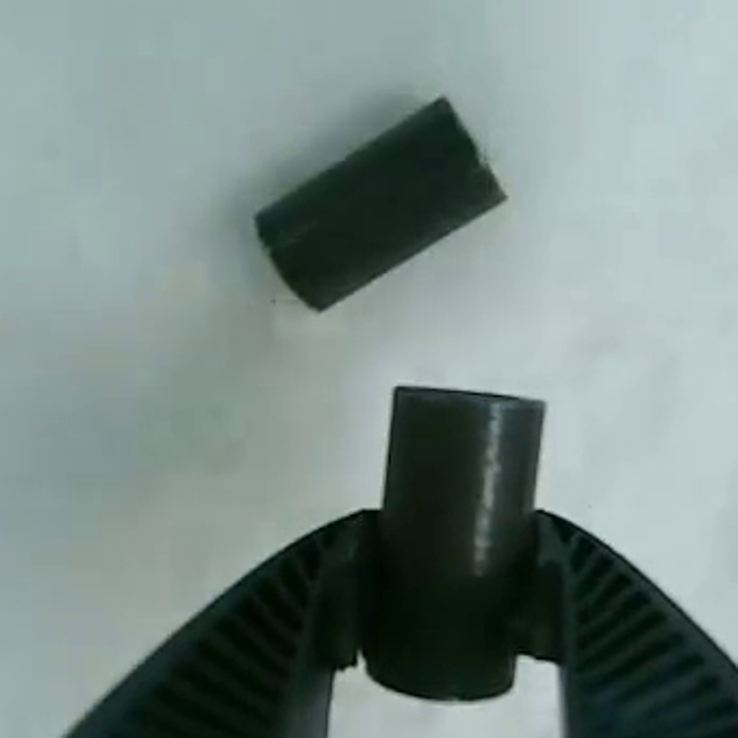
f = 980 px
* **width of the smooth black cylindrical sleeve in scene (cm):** 2
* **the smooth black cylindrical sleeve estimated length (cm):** 4
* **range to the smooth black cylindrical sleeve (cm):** 12
